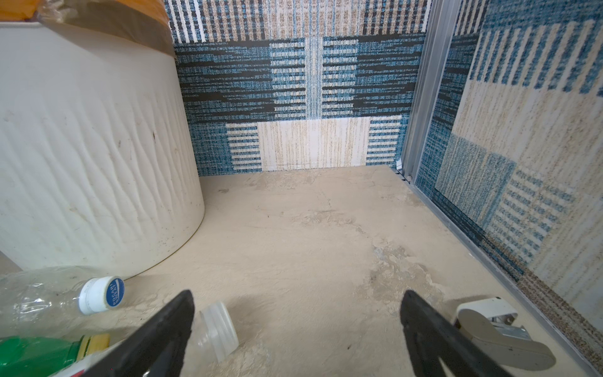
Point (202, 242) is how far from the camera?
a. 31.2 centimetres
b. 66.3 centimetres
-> a. 31.2 centimetres
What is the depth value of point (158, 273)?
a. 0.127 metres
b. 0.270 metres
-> b. 0.270 metres
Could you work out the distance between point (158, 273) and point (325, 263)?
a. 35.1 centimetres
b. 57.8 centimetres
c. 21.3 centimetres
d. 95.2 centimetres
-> c. 21.3 centimetres
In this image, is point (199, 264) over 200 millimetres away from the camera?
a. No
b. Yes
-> b. Yes
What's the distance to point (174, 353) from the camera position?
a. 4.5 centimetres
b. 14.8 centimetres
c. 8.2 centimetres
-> c. 8.2 centimetres
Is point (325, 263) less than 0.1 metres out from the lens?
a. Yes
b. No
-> b. No
